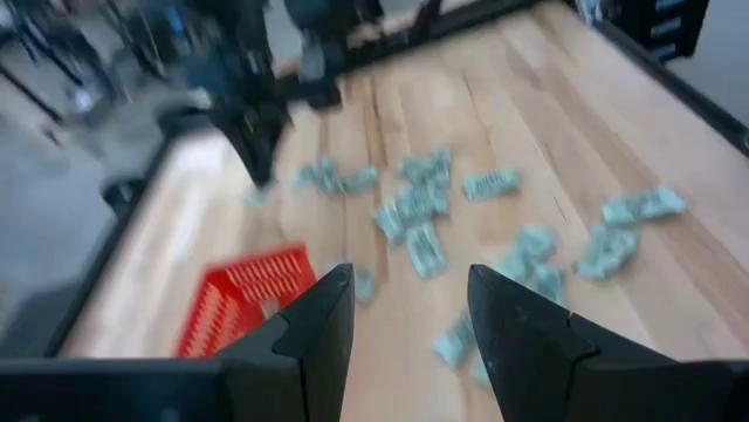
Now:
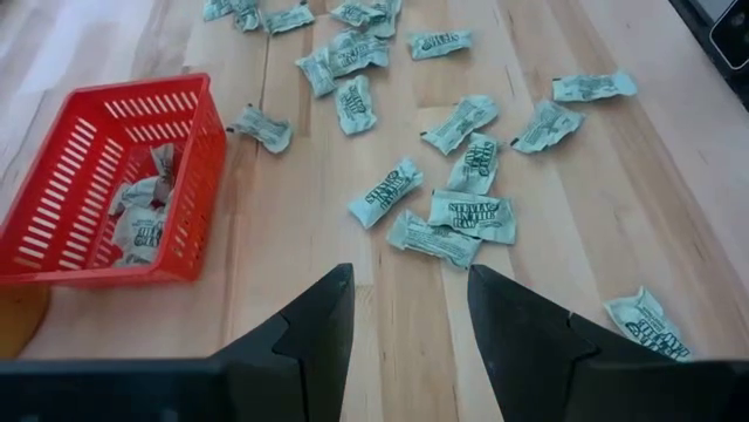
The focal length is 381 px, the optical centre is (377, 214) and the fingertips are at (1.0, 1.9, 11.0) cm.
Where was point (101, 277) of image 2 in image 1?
out of view
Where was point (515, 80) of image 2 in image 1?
[565, 209]
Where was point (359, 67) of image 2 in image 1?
[424, 214]
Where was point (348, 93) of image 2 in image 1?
[417, 238]
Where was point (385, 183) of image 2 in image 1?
[461, 320]
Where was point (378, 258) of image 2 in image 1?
[466, 395]
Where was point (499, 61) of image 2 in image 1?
[546, 193]
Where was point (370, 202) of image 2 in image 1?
[450, 340]
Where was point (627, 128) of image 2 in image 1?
[687, 241]
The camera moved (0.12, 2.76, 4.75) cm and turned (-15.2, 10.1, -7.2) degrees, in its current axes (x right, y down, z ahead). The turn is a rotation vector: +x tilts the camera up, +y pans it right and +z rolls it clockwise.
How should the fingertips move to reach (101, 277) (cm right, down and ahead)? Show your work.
Same point in image 1: out of view, so can't triangulate
Depth: about 20.6 cm
Right of the camera: about -15.2 cm
Down from the camera: about 3.5 cm
From the fingertips = (right, down, depth) - fingertips = (-15.2, 3.5, 20.6) - (1.0, 1.9, 11.0) = (-16.2, 1.6, 9.6) cm
Between the fingers? no
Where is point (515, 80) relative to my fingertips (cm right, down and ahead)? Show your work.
Same point in image 1: (565, 209)
Lens distortion: small
With the camera's turn undone = (565, 209) rotated by (15.2, -10.1, 7.2) degrees = (497, 128)
Shift in y = 128 - 80 = 48 px
Pixels from centre = 128 - 214 = -86 px
Depth = (focal length * move down - pixels from centre * move ahead) / shift = (381 * 2.76 - (-86) * 4.75) / 48 = (1051.56 - (-408.5)) / 48 = 1460.06 / 48 = 30.4 cm
Right of the camera = (x - centre x) * depth / focal length = (515 - 377) * 30.4 / 381 = 11.0 cm
Down from the camera = (y - centre y) * depth / focal length = (80 - 214) * 30.4 / 381 = -10.7 cm
From the fingertips = (right, down, depth) - fingertips = (11.0, -10.7, 30.4) - (1.0, 1.9, 11.0) = (10.0, -12.6, 19.4) cm
Between the fingers? no
